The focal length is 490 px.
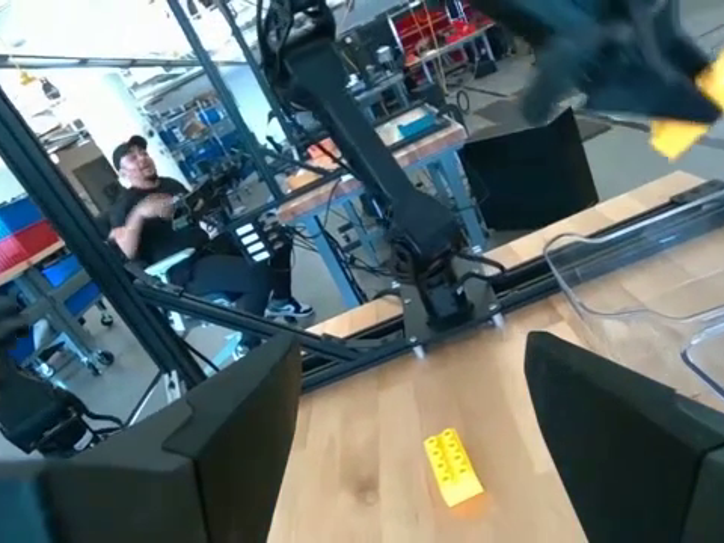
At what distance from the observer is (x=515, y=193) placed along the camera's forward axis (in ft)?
7.872

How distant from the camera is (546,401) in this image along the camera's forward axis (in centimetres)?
9.4

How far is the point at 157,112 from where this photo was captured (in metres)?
4.381

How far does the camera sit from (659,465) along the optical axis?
6.3 centimetres

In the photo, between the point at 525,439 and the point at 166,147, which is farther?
the point at 166,147

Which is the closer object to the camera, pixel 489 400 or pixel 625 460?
pixel 625 460

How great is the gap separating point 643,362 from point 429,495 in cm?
22.6

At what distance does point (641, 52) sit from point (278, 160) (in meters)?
1.828

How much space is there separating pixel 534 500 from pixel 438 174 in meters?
1.584

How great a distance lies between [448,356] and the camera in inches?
22.64

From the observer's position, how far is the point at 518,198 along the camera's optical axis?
2.401m

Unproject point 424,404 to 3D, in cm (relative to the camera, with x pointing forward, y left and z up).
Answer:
(52.1, -6.8, -14.4)

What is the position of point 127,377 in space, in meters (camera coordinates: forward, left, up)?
(3.298, 1.577, -0.715)

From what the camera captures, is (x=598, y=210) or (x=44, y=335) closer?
(x=598, y=210)

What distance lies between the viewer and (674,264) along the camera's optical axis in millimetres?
532

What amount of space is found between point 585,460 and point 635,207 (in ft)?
2.266

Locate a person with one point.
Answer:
(145, 198)

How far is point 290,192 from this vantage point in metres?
1.903
